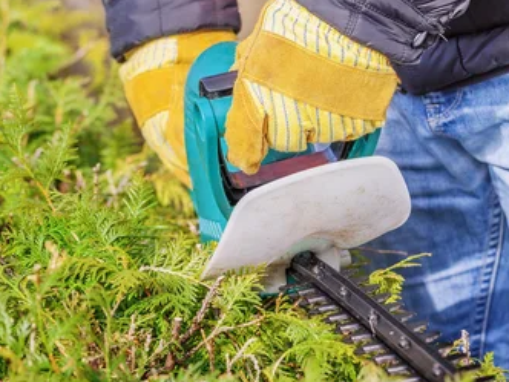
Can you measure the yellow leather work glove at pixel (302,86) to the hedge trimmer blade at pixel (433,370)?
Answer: 27.2 cm
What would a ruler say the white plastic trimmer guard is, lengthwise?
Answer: 17.9 cm
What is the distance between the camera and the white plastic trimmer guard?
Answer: 109.4 cm
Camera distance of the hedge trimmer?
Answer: 115.7 cm
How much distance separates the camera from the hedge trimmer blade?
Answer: 100.7 cm
